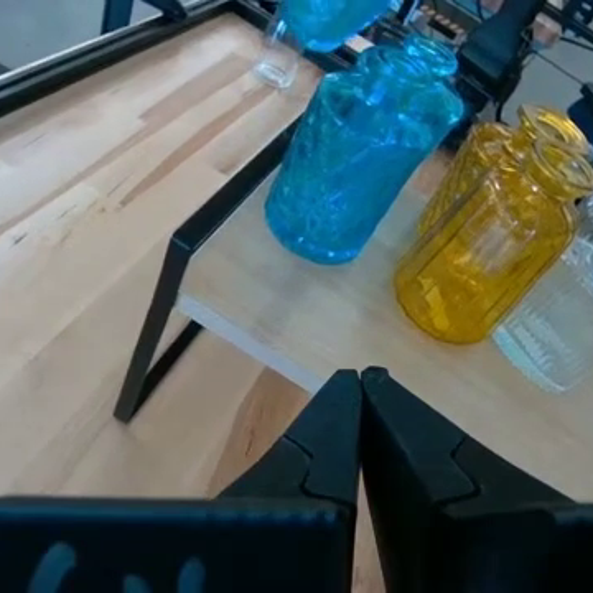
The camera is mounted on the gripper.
- grip width for the yellow vase @ (496,241) (centimeters): 5.4
- est. length of the blue vase @ (382,114) (centimeters): 11.5
- the yellow vase @ (496,241) measured length (centimeters): 11.4
- viewer distance to the blue vase @ (382,114) (centimeters): 25.4
